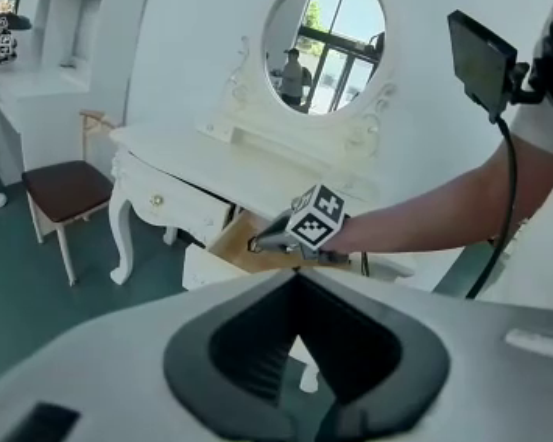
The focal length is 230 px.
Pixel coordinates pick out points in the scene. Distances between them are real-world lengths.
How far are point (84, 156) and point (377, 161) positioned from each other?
1459mm

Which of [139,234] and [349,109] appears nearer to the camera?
[349,109]

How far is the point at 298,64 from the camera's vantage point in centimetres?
78.9

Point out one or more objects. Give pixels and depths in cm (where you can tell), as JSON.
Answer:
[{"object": "brown stool", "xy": [72, 192], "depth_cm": 85.4}, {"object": "oval mirror", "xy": [321, 42]}]

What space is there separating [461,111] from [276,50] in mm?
790

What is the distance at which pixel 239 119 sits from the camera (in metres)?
0.88

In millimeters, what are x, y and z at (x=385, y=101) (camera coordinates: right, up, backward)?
(413, 431, -742)

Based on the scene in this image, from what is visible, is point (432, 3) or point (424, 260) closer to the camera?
point (432, 3)

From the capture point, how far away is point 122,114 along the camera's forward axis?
1159mm

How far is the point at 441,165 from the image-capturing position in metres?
0.80

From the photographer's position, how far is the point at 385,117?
2.527ft

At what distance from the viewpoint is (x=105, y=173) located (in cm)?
111.6

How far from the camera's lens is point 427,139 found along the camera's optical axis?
766mm

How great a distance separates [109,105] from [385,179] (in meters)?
1.47

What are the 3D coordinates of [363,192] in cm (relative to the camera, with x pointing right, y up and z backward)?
(30.6, 9.3, -78.9)

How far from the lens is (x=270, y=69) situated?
0.81 meters

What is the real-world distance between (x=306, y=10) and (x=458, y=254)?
1286 millimetres

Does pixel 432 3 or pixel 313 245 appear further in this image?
pixel 432 3
